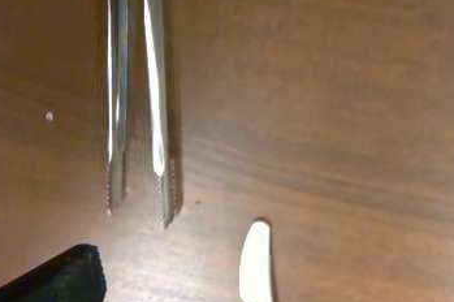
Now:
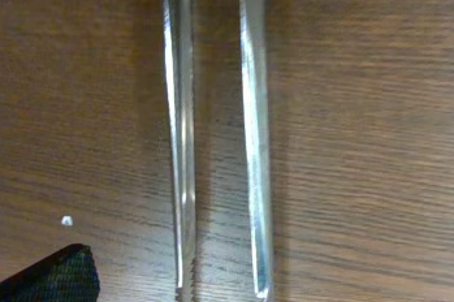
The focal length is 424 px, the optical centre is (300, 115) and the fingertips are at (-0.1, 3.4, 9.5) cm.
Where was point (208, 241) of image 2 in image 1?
[135, 139]
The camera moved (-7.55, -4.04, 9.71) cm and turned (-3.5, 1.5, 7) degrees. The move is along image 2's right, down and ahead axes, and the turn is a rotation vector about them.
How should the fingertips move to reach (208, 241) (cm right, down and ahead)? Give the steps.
In image 1: (135, 139)
Lens distortion: small
With the camera's turn undone = (135, 139) rotated by (3.5, -1.5, -7) degrees = (125, 134)
Parallax in y = 134 − 241 = -107 px
Pixels from centre = 134 − 115 = 19 px
Depth = (focal length × move down − pixels from centre × move ahead) ÷ parallax = (424 × (-4.04) − 19 × 9.71) ÷ (-107) = (-1712.96 − 184.49) ÷ (-107) = -1897.45 ÷ (-107) = 17.7 cm
Right of the camera = (x − centre x) × depth ÷ focal length = (208 − 300) × 17.7 ÷ 424 = -3.8 cm
Down from the camera = (y − centre y) × depth ÷ focal length = (241 − 115) × 17.7 ÷ 424 = 5.3 cm
Offset = (right, down, depth) − fingertips = (-3.8, 5.3, 17.7) − (-0.1, 3.4, 9.5) = (-3.7, 1.9, 8.2) cm
Is that point where the fingertips would close? no
